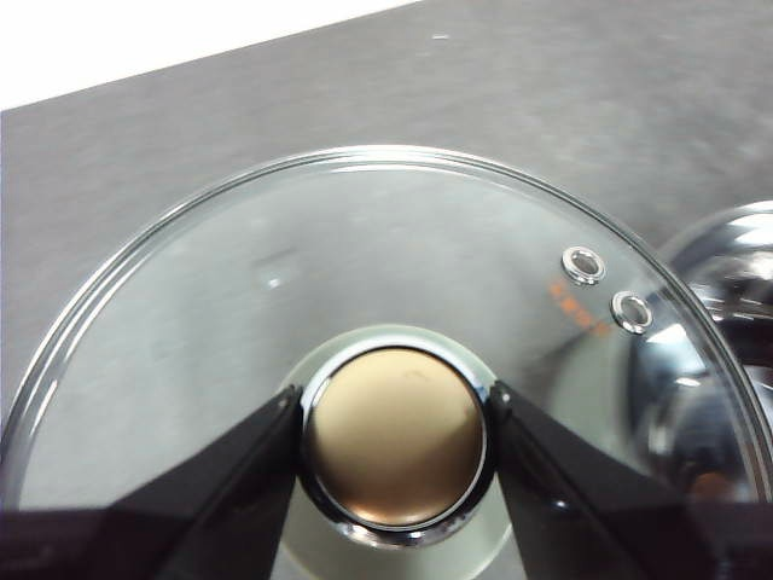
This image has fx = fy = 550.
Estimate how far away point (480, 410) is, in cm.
12.4
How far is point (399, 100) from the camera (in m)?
0.503
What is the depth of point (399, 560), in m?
0.137
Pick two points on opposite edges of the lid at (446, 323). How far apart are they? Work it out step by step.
Actual size: about 22.2 cm
Edges: (52, 328), (709, 320)
Size in the image = sqrt((709 - 52)^2 + (328 - 320)^2) = 657 px
